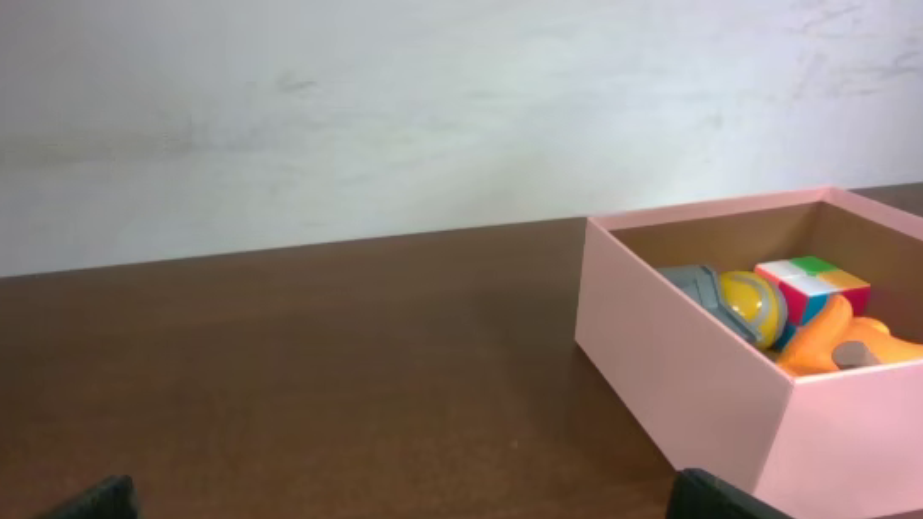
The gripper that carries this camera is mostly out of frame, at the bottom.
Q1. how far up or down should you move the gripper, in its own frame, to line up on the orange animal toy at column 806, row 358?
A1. Down by 0.078 metres

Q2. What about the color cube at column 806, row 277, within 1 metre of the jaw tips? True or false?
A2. True

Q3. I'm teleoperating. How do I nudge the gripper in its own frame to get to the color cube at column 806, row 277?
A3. Right by 0.278 metres, then down by 0.078 metres, then forward by 0.283 metres

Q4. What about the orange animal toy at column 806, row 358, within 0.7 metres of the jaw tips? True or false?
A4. True

